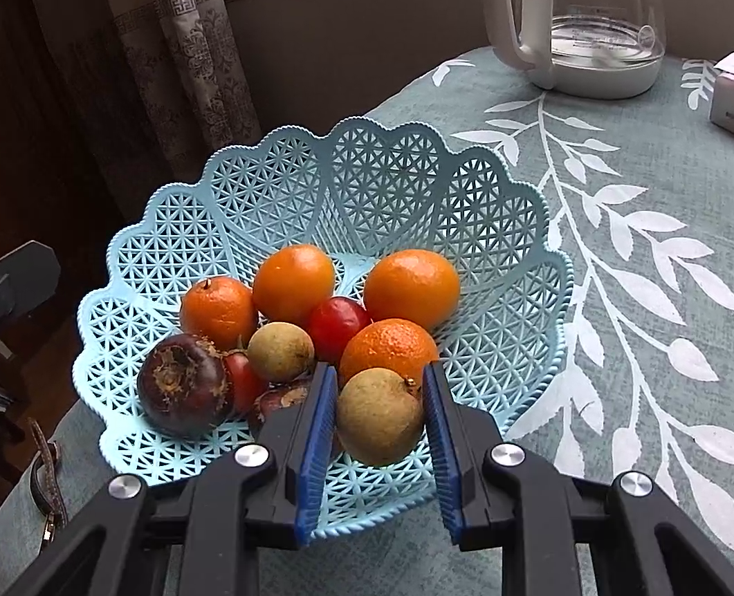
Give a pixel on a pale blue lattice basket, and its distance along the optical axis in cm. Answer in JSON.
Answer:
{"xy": [382, 170], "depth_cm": 23.7}

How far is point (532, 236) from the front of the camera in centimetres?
17.3

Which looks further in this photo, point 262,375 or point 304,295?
point 304,295

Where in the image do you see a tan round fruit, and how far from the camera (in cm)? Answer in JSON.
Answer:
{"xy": [380, 417], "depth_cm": 10.7}

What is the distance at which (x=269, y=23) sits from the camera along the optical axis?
74.0 centimetres

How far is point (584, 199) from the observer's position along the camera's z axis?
0.230m

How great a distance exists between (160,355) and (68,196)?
1595 millimetres

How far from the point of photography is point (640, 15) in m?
0.254

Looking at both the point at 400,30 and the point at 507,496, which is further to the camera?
the point at 400,30

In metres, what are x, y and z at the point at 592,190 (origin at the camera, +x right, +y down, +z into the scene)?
(0.140, -0.065, 0.232)

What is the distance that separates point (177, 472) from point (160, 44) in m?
1.009

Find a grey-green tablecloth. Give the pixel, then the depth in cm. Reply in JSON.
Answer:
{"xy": [728, 362], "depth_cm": 14.4}

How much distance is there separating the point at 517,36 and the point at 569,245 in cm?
21.7

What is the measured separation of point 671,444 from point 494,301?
0.336ft

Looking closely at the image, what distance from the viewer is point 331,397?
11.1 centimetres

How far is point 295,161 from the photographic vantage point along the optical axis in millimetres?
244

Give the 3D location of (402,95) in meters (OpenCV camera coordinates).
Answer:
(0.032, -0.186, 0.360)

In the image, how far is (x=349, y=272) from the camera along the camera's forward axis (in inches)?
9.19

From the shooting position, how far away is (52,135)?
113.7cm

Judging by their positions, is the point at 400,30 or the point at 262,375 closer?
the point at 262,375
